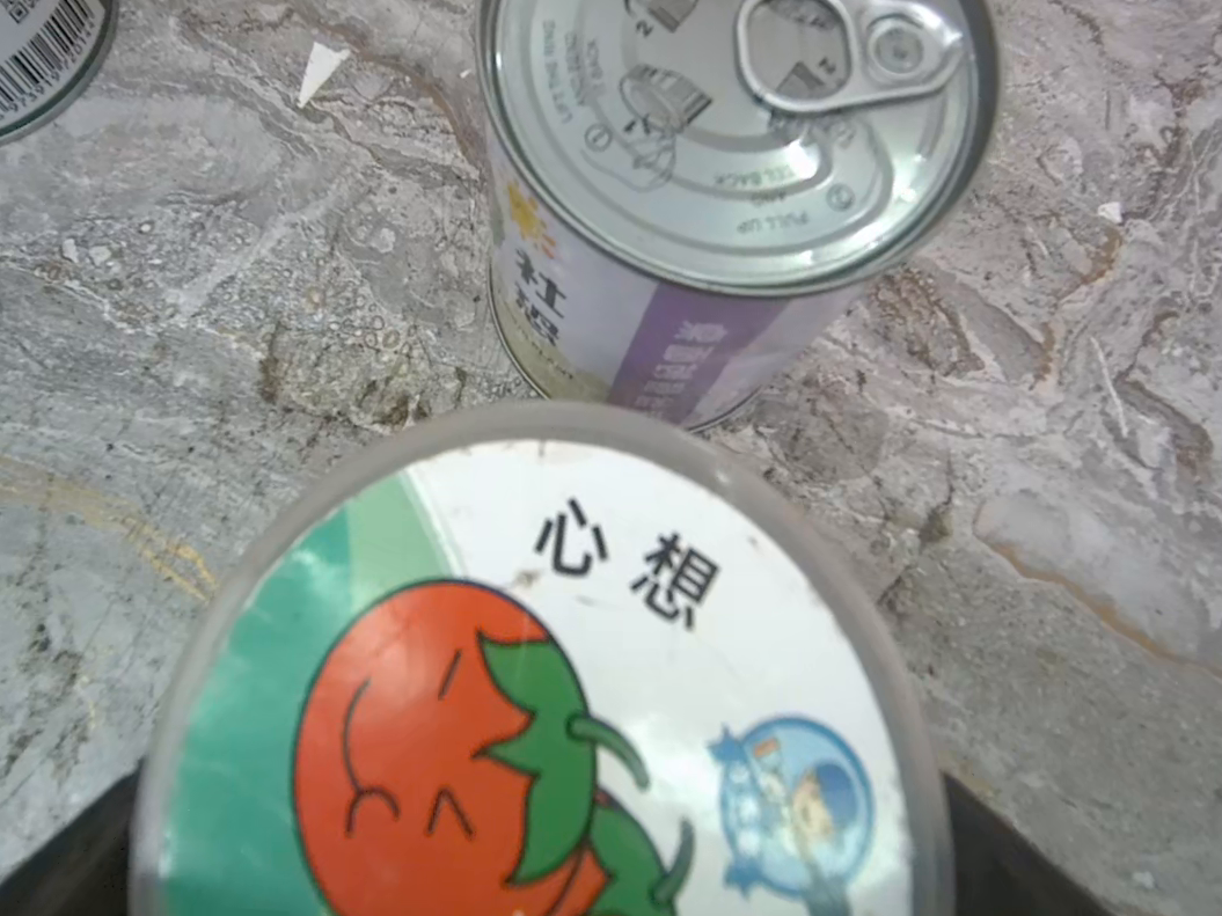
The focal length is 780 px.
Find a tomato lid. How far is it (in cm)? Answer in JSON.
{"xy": [543, 816], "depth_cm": 8.0}
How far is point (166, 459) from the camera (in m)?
0.177
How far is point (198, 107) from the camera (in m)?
0.202
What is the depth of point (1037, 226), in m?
0.198
